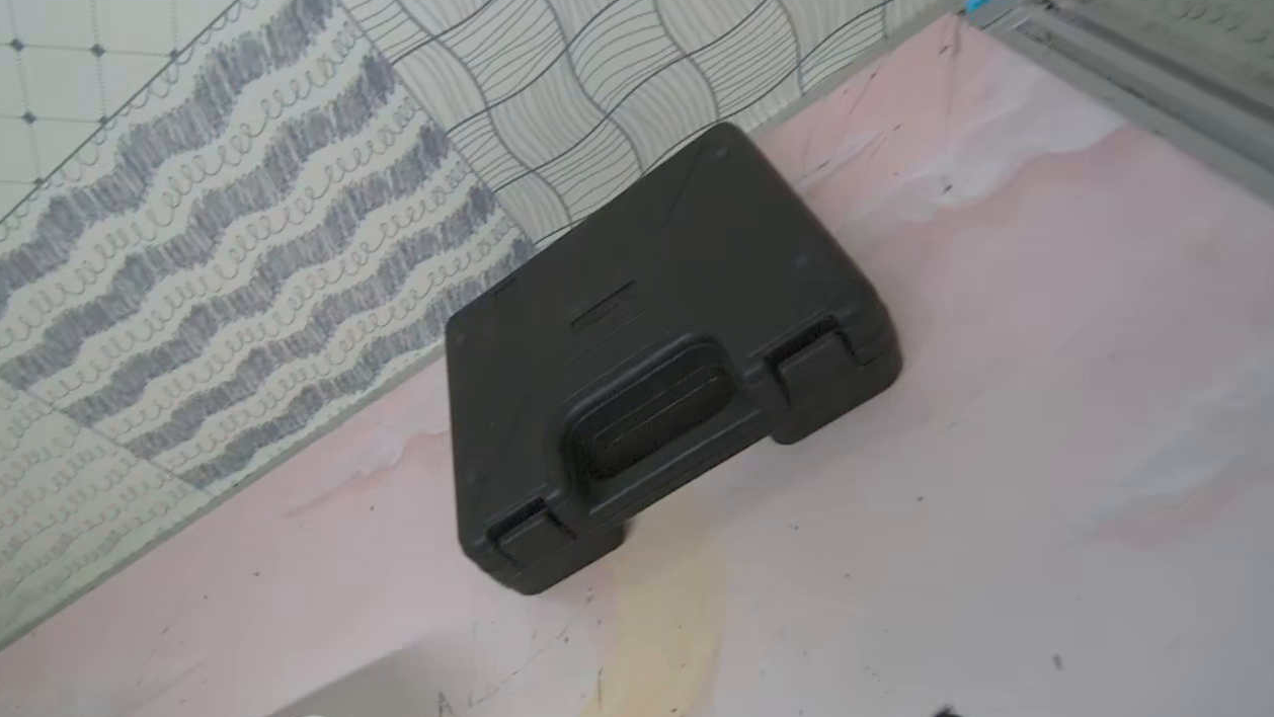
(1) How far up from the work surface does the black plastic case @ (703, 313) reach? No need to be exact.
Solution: About 7 cm
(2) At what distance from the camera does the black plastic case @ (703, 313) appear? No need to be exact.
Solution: About 34 cm
